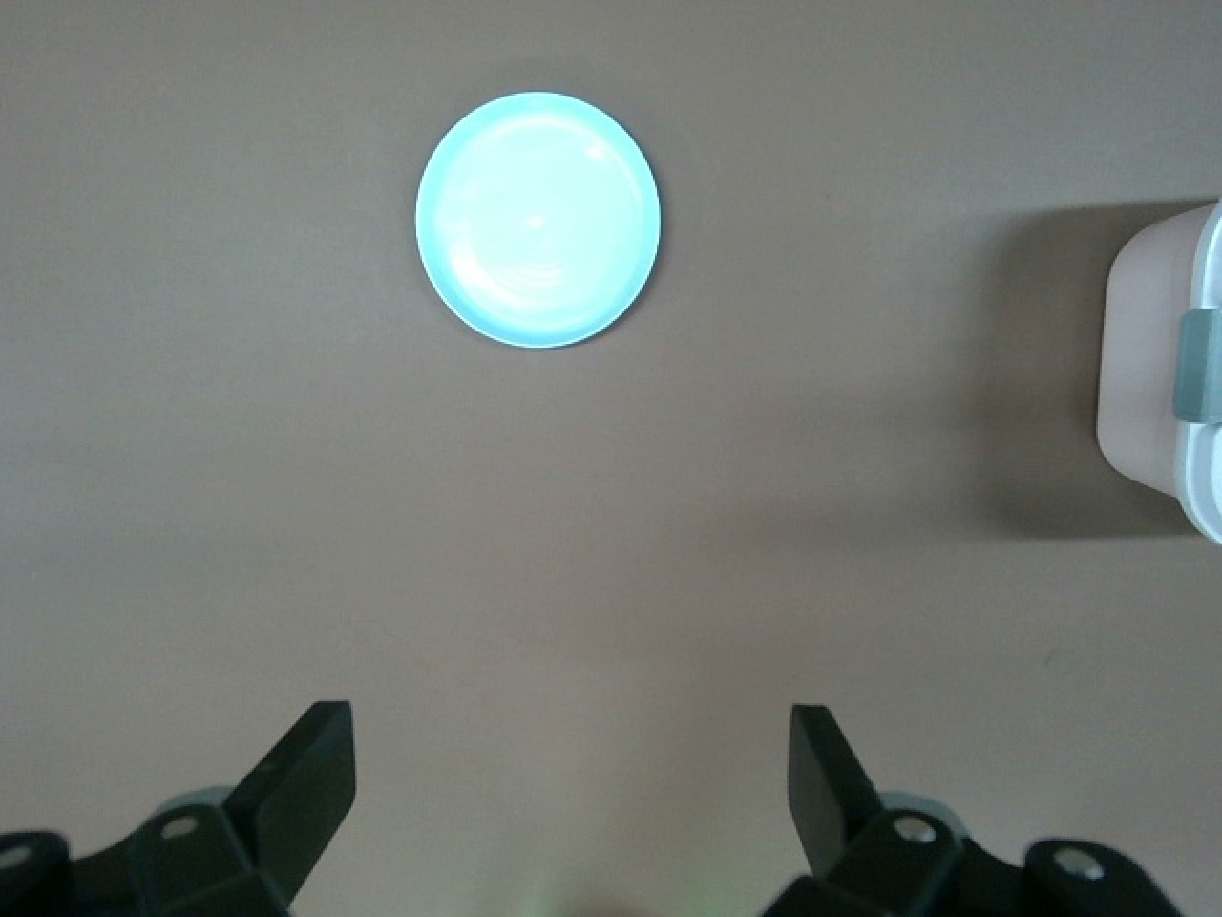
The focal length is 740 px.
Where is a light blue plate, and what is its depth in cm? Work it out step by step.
Position in the image: (539, 218)
Edges: (538, 92), (538, 348)
Span in the image = 348 - 92 = 256 px
Real span ≈ 18.7 cm
Depth = focal length * real span / span in the image = 740 * 18.7 / 256 = 54.1 cm
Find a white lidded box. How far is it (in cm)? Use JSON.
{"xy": [1165, 373], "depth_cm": 47.1}
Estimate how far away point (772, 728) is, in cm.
63.8
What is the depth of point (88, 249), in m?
0.594
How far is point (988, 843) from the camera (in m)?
0.647
